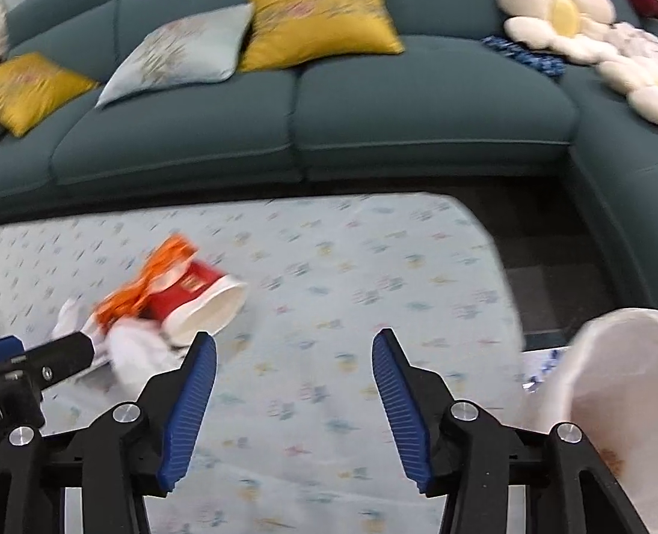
**From the camera's viewpoint, is the point at (147,447) closer in than the point at (247,226)? (yes/no)**
Yes

**What depth would a depth sensor at the camera report for the dark green corner sofa at pixel (412,110)?**
About 737 millimetres

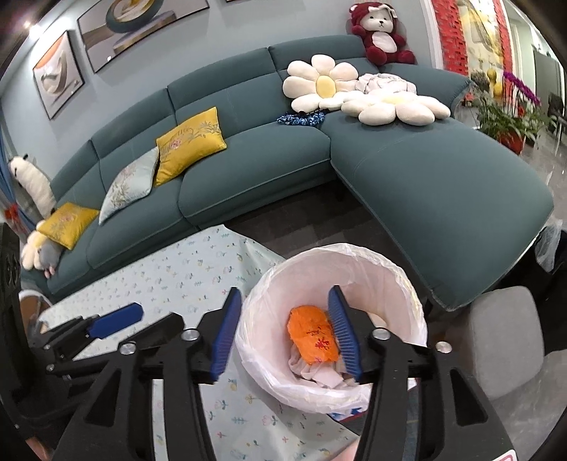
**From the camera's viewpoint, is the point at (271,209) closer in than the teal corner sofa at pixel (425,167)? (yes/no)**
No

**What depth would a depth sensor at the camera report for the floral cloth at pixel (184,273)?**
About 449 millimetres

